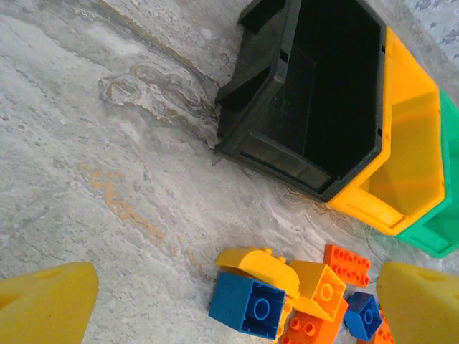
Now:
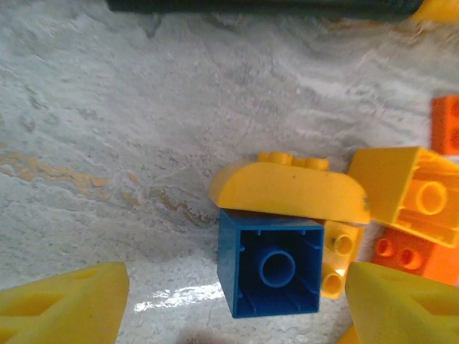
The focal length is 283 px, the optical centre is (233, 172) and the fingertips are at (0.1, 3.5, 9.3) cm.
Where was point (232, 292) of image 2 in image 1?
[239, 317]
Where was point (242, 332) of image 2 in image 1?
out of view
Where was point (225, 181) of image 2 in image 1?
[244, 254]
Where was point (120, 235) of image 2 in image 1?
[159, 273]
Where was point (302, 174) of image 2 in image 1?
[276, 262]
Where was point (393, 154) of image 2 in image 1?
[312, 265]
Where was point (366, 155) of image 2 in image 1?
[298, 263]
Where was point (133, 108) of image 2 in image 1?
[193, 199]
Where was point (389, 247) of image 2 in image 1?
[298, 323]
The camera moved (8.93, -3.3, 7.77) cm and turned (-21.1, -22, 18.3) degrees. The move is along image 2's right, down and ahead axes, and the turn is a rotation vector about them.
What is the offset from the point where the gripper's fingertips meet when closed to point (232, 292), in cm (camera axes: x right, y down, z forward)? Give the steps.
Match in image 1: (239, 317)
Lens distortion: small
Without the rotation = (239, 317) rotated by (21.1, 22, -18.3) degrees = (377, 184)
Disparity in x = 377 - 232 = 145 px
Pixels from centre = 377 - 233 = 144 px
Depth = (focal length * move right - pixels from centre * move ahead) / disparity = (283 * 8.93 - 144 * 7.77) / 145 = (2527.19 - 1118.88) / 145 = 1408.31 / 145 = 9.7 cm
Right of the camera = (x - centre x) * depth / focal length = (232 - 233) * 9.7 / 283 = 0.0 cm
Down from the camera = (y - centre y) * depth / focal length = (292 - 172) * 9.7 / 283 = 4.1 cm
Offset = (right, down, depth) - fingertips = (0.0, 4.1, 9.7) - (0.1, 3.5, 9.3) = (-0.1, 0.6, 0.4) cm
Between the fingers? yes
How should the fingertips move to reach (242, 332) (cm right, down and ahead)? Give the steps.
Match in image 1: out of view, so can't triangulate
Depth: about 14.0 cm
Right of the camera = (x - centre x) * depth / focal length = (242 - 233) * 14.0 / 283 = 0.4 cm
Down from the camera = (y - centre y) * depth / focal length = (332 - 172) * 14.0 / 283 = 7.9 cm
Offset = (right, down, depth) - fingertips = (0.4, 7.9, 14.0) - (0.1, 3.5, 9.3) = (0.3, 4.4, 4.7) cm
Between the fingers? no
